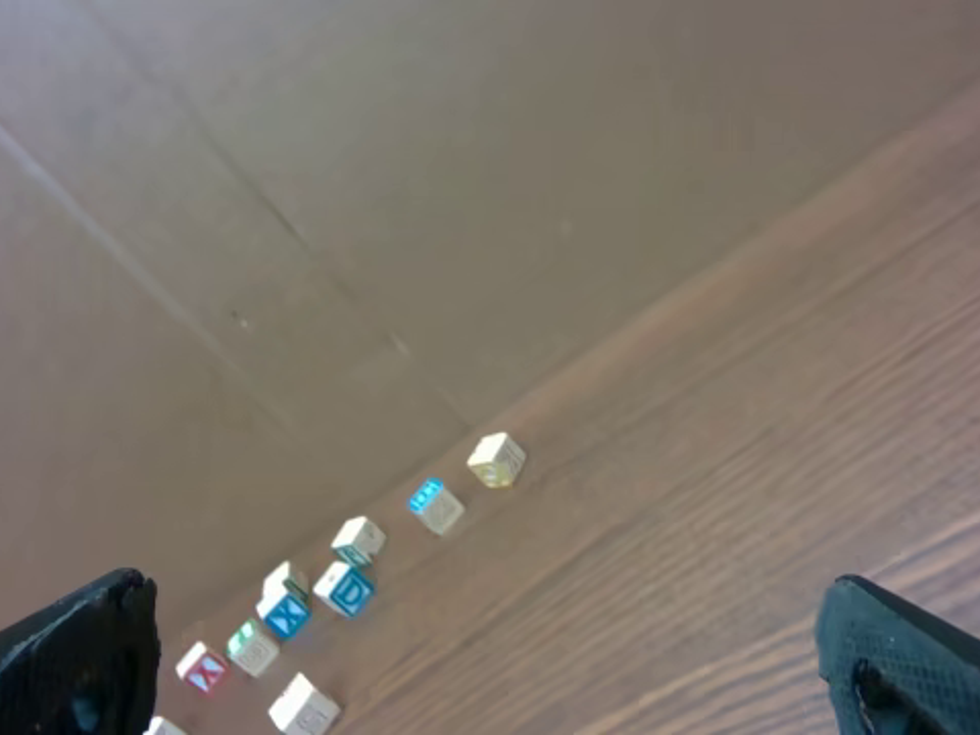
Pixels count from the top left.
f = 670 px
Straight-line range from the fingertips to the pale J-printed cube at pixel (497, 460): 42cm.
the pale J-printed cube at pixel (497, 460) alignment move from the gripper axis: Left by 1cm / down by 21cm.
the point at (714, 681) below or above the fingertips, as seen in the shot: Below.
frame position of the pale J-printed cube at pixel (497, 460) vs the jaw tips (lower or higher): Higher.
